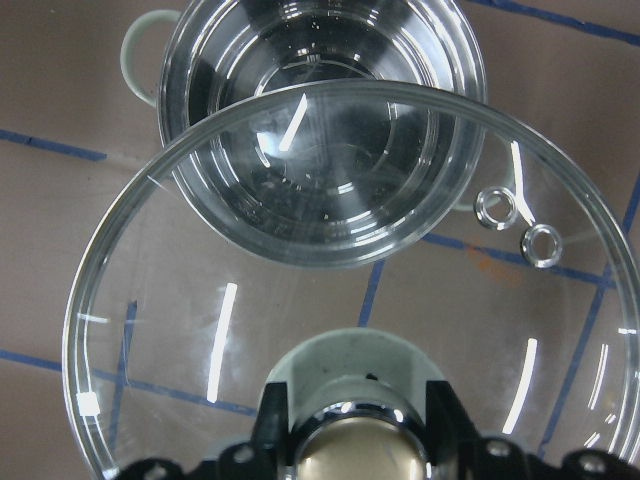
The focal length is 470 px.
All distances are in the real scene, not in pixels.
The segment joining the spot at [159, 168] and the spot at [56, 326] has a length of 0.412 m.
The estimated depth of the spot at [464, 117] from the camera is 0.185 m.
Along the camera's viewing axis, the spot at [56, 326] is 0.507 m out.
As for the spot at [513, 387] and the spot at [606, 205], the farther away is the spot at [513, 387].
From the viewpoint of this photo, the spot at [29, 38] is 0.460 m away.
The actual distance between the spot at [606, 205] and the spot at [16, 23] is close to 0.537 m.
The spot at [159, 168] appears at a camera distance of 0.185 m.
The spot at [16, 23] lies at roughly 0.458 m from the camera.
